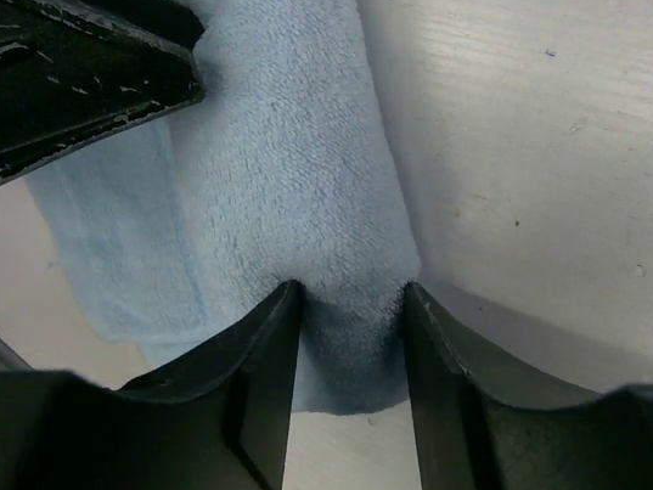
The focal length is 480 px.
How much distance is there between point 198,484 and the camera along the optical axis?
0.06 meters

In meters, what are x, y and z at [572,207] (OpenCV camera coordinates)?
(0.069, -0.011, 0.131)

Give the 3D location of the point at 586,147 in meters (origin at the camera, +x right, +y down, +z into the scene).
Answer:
(0.072, -0.027, 0.126)

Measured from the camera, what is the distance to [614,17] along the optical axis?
0.386 ft

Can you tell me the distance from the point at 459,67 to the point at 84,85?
102mm

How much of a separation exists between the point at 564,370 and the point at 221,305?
0.11 m

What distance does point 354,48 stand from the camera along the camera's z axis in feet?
0.46

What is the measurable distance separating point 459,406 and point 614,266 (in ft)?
0.29

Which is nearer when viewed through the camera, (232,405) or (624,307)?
(232,405)

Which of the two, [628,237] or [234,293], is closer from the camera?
[628,237]

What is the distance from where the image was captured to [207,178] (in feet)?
0.49

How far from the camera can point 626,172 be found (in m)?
0.12

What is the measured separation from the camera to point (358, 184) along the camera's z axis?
138 millimetres

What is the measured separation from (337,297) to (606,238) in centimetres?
7.7

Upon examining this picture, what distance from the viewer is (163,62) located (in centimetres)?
11.3

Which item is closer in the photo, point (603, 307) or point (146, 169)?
point (603, 307)

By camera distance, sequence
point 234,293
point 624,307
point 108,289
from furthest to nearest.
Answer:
1. point 108,289
2. point 234,293
3. point 624,307

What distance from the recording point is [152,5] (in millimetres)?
137

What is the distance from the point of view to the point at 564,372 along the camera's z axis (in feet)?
0.46

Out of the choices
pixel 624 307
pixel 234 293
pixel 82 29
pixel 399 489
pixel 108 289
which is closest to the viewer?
pixel 82 29

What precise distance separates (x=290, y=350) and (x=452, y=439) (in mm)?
58

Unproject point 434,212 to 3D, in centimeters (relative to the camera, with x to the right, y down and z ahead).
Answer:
(3.5, -1.1, 15.3)

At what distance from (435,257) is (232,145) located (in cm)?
7.3
